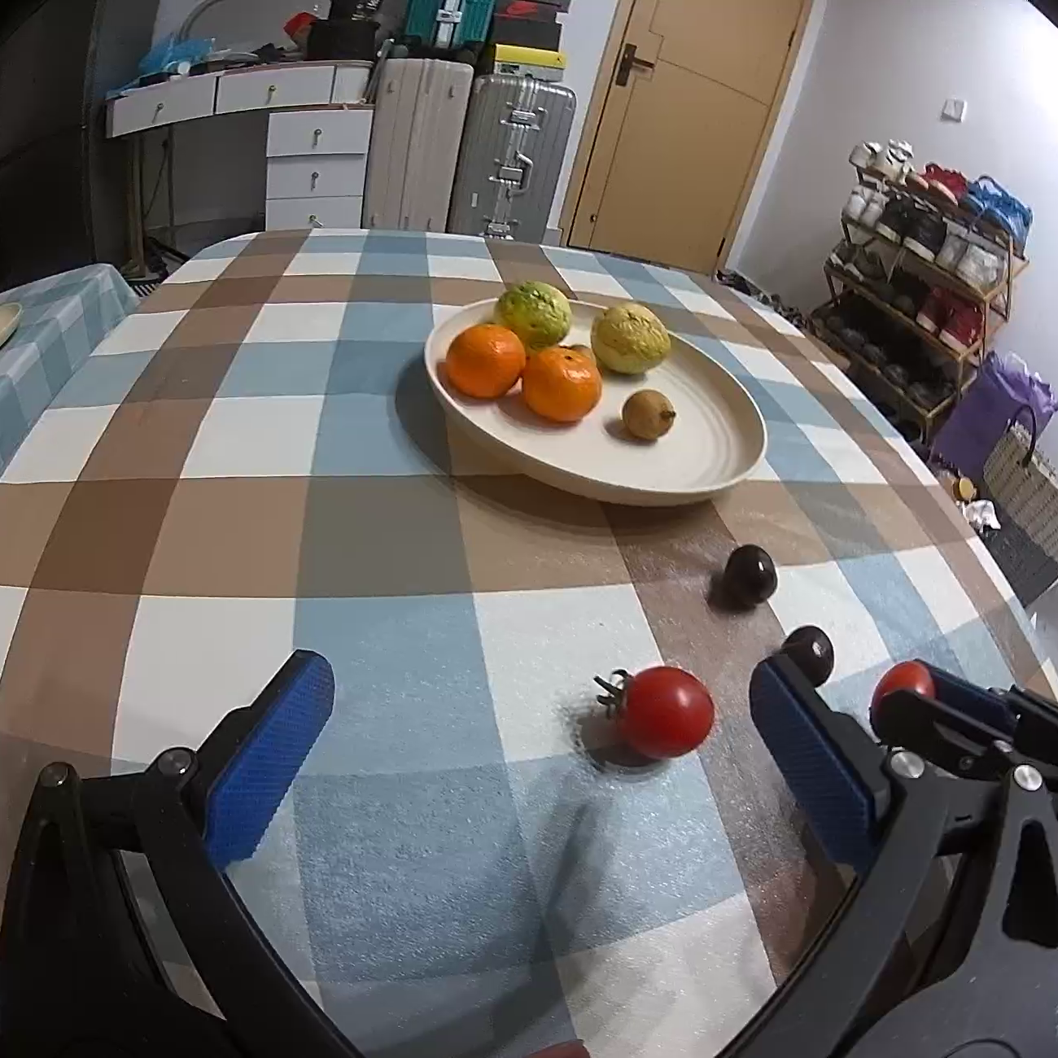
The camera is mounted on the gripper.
Should a rope on the shoe rack seen at column 859, row 288 be pulled rightwards to centre it in the frame?
=> No
If this photo were cropped to just its right half, would most of the shoe rack seen at column 859, row 288 survive the crop?
=> Yes
